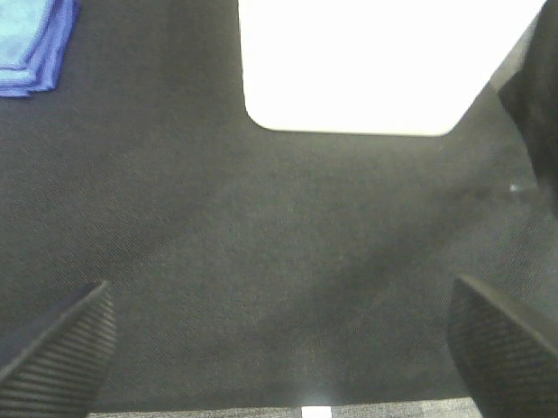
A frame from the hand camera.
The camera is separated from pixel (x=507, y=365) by 9.0 centimetres.
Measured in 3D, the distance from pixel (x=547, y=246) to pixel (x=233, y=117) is 31.0 centimetres.
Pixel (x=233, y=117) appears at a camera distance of 45.1 centimetres.
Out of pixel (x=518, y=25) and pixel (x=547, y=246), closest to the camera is pixel (x=518, y=25).
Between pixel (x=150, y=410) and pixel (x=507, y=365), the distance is 27.5 centimetres.
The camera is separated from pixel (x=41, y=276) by 35.1 centimetres.
